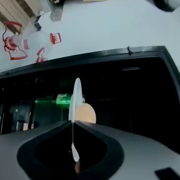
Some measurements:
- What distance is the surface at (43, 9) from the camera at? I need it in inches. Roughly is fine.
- Its depth is about 33 in.
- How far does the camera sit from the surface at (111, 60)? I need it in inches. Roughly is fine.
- About 8 in from the camera.
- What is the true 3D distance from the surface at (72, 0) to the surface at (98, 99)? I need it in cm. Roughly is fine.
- I get 183 cm.
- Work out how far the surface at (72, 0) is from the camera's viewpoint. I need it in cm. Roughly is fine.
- About 108 cm from the camera.
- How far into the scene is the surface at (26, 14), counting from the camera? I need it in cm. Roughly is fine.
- Its depth is about 64 cm.
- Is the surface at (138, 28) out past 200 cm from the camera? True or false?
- false
